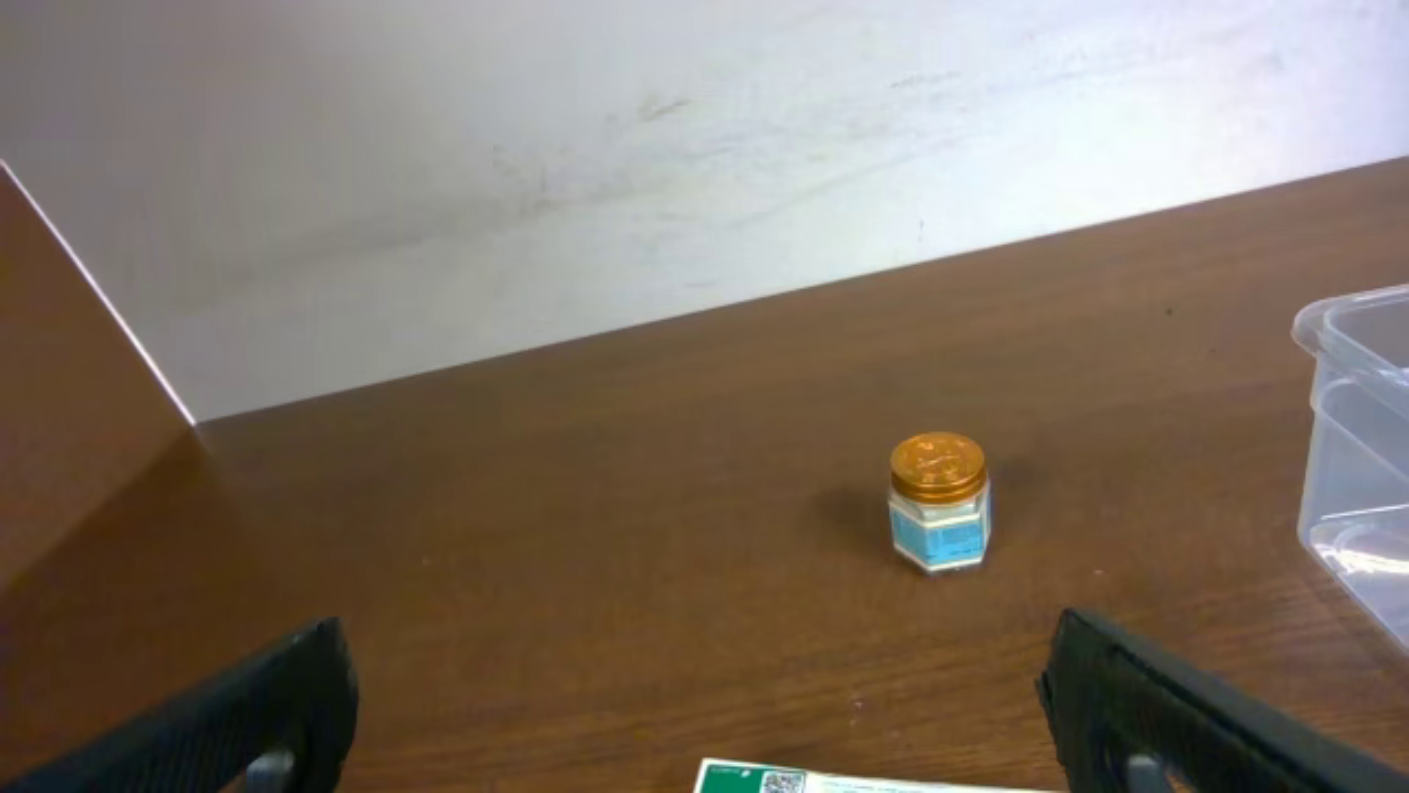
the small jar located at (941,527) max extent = 6.1 cm
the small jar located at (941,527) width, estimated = 4.1 cm
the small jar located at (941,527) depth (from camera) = 30.2 cm
